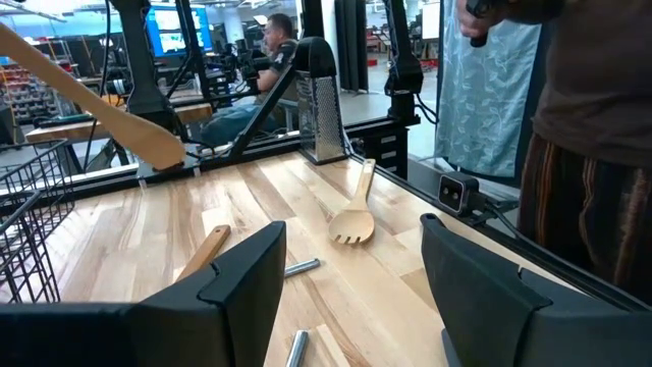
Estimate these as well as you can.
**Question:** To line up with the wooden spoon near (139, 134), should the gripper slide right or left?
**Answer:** Left.

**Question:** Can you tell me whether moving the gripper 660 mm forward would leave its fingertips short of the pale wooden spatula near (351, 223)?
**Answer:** No.

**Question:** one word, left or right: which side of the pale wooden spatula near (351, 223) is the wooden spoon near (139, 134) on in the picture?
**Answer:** Left.

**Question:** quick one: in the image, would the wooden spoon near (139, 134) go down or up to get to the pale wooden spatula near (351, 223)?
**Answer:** Down.

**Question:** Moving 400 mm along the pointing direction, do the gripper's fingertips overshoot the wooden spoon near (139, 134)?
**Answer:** Yes.

